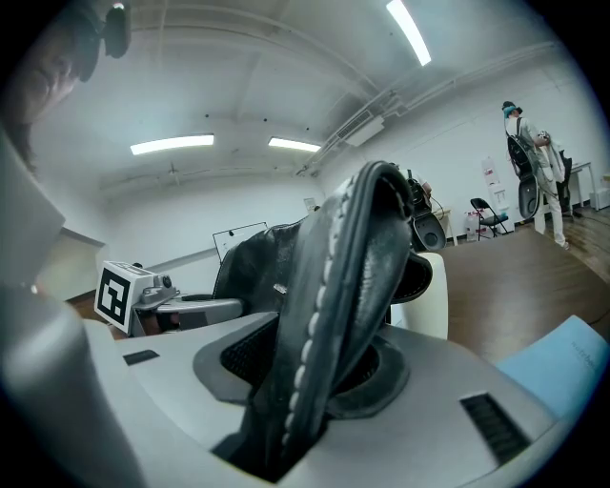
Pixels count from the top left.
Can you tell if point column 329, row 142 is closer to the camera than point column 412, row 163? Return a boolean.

False

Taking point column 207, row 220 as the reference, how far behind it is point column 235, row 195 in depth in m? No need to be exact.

0.5 meters.

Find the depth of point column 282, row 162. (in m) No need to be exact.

3.8 meters.

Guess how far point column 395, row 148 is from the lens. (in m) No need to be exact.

2.7 meters.

